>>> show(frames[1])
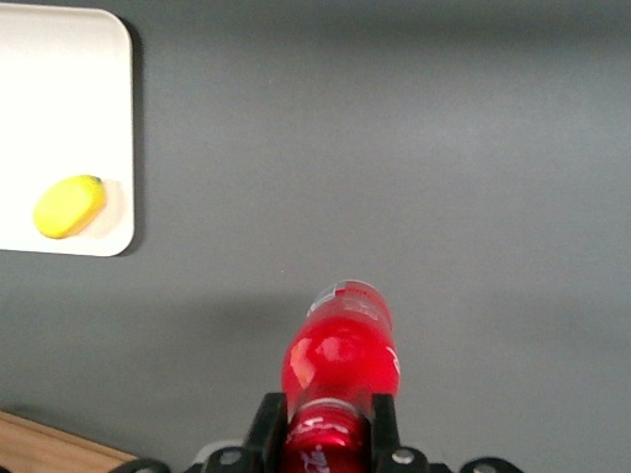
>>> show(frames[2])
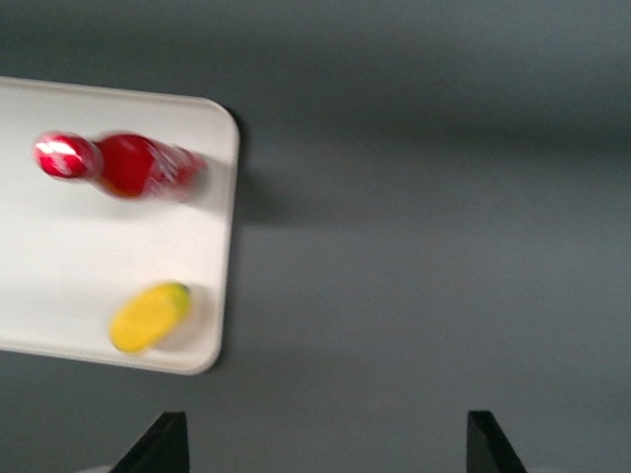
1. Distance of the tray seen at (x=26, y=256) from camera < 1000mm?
yep
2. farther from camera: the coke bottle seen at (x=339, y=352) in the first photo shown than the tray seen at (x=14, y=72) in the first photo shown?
nope
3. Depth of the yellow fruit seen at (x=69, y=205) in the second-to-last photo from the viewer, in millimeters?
518mm from the camera.
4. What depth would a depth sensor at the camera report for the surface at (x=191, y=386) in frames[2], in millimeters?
The depth is 482mm.
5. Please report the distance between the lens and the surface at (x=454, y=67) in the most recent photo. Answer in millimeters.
About 439mm from the camera.
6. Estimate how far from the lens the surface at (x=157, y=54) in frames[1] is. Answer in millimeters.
Roughly 535mm from the viewpoint.
